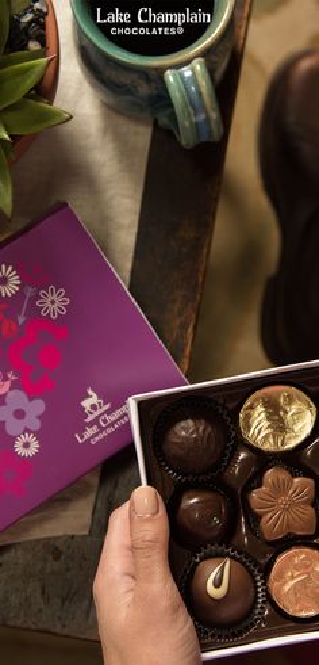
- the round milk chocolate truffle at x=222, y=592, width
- Approximately 3.0 cm.
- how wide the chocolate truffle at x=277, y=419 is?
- Approximately 3.3 cm.
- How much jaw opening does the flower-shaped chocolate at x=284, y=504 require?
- Approximately 3.0 cm.
